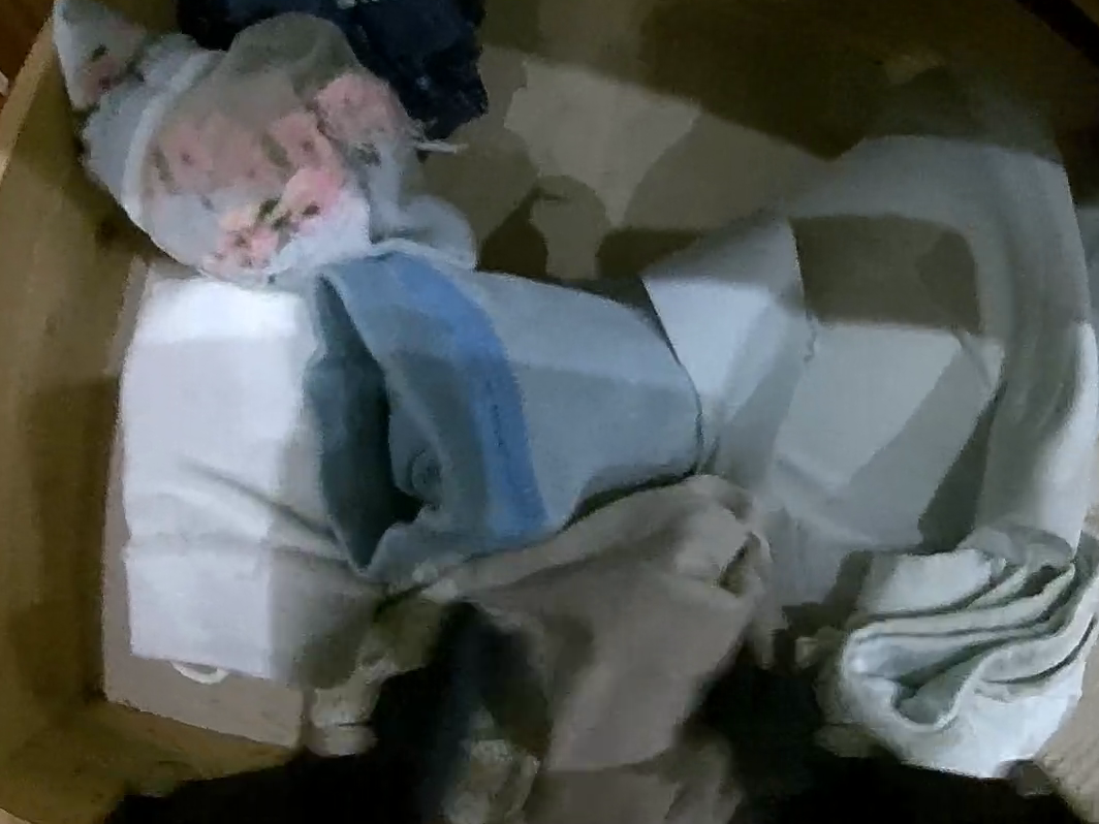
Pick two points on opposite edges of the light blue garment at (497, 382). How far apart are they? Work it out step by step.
True size ≈ 4.5 cm
Edges: (475, 271), (529, 543)
Apparent size = √((529 - 475)² + (543 - 271)²) = 277 px
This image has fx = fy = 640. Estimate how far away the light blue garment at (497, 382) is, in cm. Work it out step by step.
Depth = focal length · true size / apparent size = 640 · 4.5 / 277 = 10.4 cm
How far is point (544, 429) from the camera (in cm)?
10.1
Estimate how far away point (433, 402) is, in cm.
9.6
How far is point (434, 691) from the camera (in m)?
0.087
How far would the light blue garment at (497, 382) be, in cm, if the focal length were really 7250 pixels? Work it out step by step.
Depth = focal length · true size / apparent size = 7250 · 4.5 / 277 = 117.8 cm
